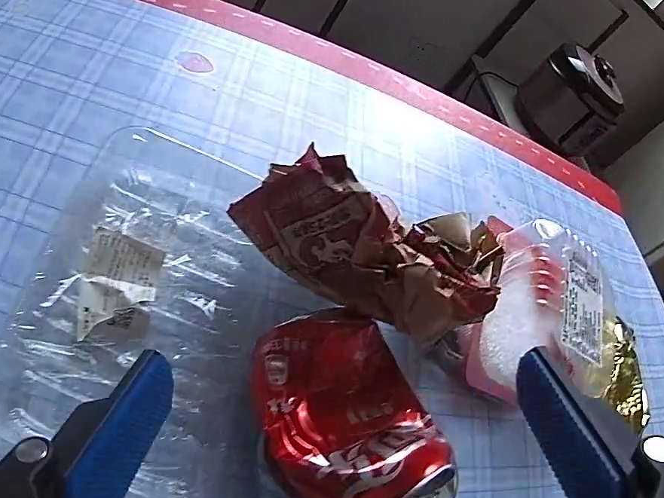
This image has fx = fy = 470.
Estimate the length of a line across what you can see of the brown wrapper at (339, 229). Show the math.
Actual size: about 11.9 cm
Edges: (255, 189), (494, 304)
Apparent size = sqrt((494 - 255)^2 + (304 - 189)^2) = 265 px
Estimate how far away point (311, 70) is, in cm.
38.4
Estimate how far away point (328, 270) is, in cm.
20.5
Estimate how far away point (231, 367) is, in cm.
22.4
